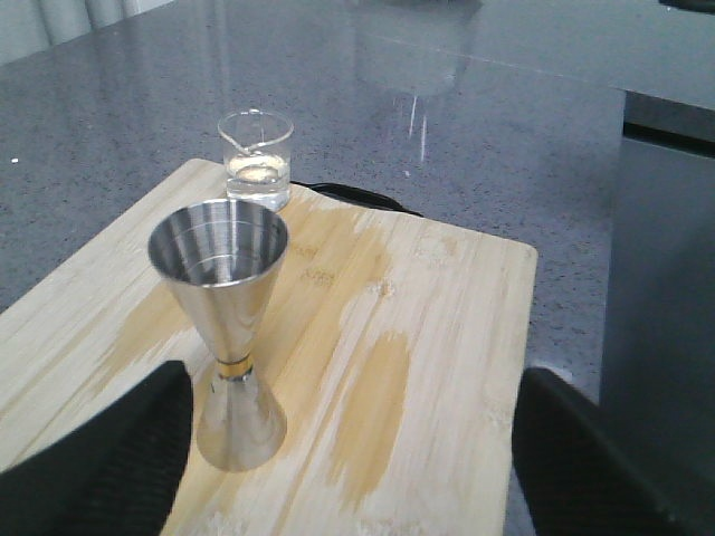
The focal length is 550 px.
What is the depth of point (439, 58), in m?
0.720
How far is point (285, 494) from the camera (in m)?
0.240
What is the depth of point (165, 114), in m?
0.541
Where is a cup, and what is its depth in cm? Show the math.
Pixel: (254, 134)
Endpoints: (224, 157), (289, 161)
Span in pixels = sqrt((289 - 224)**2 + (161 - 157)**2) = 65 px
Actual span ~ 4.5 cm
Depth = focal length * actual span / span in pixels = 550 * 4.5 / 65 = 38.1 cm
